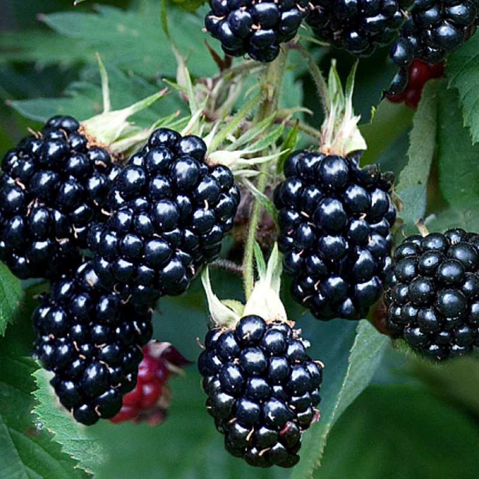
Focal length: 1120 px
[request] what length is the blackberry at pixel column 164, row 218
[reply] 0.025 m.
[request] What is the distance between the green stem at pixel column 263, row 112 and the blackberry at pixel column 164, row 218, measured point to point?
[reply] 0.033 m.
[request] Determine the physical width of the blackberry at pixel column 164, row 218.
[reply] 0.018 m.
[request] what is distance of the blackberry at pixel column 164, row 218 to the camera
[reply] 0.160 m.
